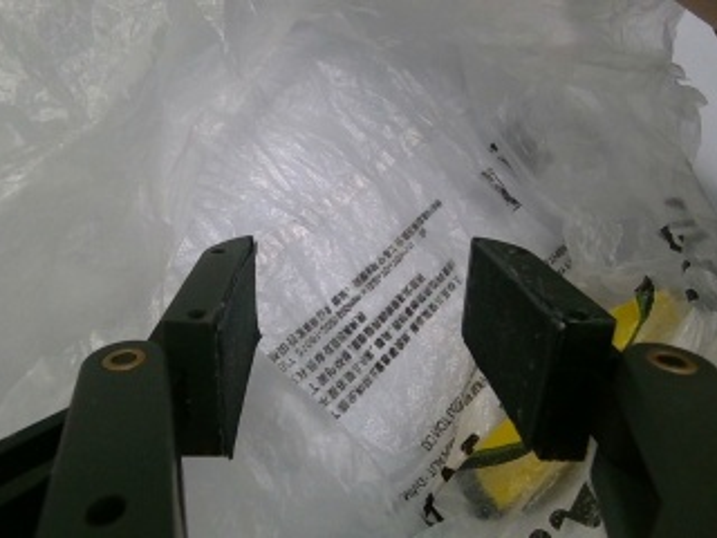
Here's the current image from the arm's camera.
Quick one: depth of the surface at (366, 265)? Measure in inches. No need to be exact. 7 in, roughly.
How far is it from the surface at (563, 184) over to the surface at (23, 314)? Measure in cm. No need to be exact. Roughly 22 cm.
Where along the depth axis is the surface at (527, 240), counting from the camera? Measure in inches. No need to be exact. I'd say 9 in.
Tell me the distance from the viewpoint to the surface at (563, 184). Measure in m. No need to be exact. The depth is 0.24 m.
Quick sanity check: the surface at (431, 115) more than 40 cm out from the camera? No
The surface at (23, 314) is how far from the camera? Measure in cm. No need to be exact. Somewhere near 13 cm.
